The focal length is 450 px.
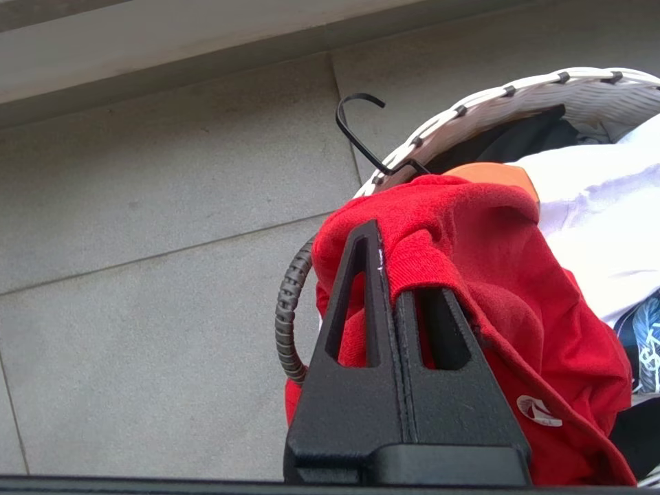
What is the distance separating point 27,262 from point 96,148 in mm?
212

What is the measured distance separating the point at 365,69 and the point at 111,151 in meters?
0.418

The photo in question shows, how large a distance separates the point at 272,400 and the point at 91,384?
0.948 feet

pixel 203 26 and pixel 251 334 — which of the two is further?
pixel 251 334

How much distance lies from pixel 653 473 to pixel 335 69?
634 millimetres

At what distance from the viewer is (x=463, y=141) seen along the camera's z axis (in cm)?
39.8

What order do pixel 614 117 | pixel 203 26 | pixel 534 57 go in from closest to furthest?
pixel 614 117 < pixel 203 26 < pixel 534 57

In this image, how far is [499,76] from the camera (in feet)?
2.254

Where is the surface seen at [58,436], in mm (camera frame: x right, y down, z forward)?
(-429, 301, 711)

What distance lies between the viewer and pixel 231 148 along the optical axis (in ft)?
2.311

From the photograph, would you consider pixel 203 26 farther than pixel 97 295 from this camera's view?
No

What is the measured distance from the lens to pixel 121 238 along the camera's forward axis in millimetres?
711

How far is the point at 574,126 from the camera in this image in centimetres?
40.2

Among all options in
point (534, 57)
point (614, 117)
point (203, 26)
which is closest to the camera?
point (614, 117)

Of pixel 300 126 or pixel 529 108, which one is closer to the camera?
pixel 529 108

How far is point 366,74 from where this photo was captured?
2.277ft

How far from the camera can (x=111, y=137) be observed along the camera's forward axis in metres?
0.712

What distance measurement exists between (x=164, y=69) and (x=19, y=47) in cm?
17.8

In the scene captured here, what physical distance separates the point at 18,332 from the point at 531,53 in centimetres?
91.8

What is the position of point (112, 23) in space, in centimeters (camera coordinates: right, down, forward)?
(-24.4, -25.2, 50.9)

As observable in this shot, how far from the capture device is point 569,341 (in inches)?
9.89

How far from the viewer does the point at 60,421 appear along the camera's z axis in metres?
0.711

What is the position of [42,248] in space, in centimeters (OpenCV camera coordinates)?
(-45.4, 0.2, 71.6)
